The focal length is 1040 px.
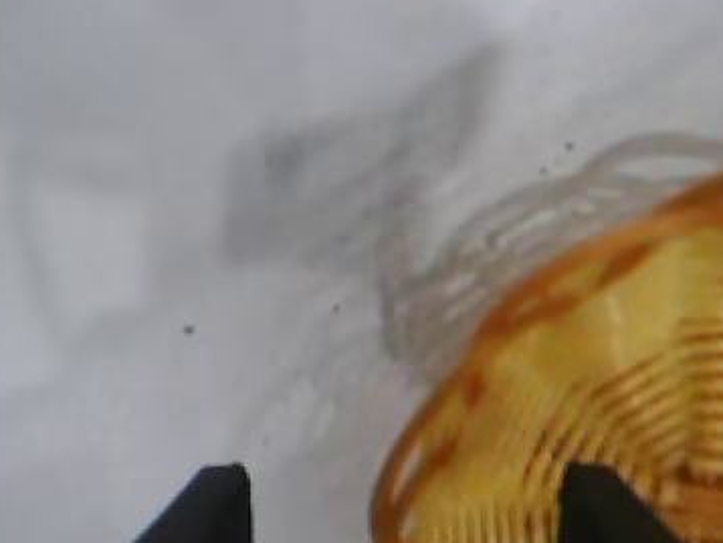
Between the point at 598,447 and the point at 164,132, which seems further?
the point at 164,132

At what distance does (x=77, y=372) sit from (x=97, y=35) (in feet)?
0.201

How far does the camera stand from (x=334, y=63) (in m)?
0.187

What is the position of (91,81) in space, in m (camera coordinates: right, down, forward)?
(-0.048, -0.034, 0.189)

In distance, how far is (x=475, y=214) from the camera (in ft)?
0.621

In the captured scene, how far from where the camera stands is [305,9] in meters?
0.186

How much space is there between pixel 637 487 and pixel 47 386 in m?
0.108

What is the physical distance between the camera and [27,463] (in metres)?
0.199

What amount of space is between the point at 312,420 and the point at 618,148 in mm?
75

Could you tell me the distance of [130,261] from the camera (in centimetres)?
19.3

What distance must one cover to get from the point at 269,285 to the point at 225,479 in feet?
0.267

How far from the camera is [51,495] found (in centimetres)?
20.0

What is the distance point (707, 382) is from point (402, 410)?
0.057 meters

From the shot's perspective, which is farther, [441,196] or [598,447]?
[441,196]

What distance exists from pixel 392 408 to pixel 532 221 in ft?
0.142

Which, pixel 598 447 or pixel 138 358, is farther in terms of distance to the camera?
pixel 138 358

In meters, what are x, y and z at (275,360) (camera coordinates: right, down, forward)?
(-0.016, 0.017, 0.194)

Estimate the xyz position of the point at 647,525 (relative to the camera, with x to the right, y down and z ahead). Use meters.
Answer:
(0.028, 0.025, 0.102)

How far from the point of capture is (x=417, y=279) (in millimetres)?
191

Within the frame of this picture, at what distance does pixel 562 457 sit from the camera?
6.55 inches

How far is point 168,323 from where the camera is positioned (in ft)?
0.638
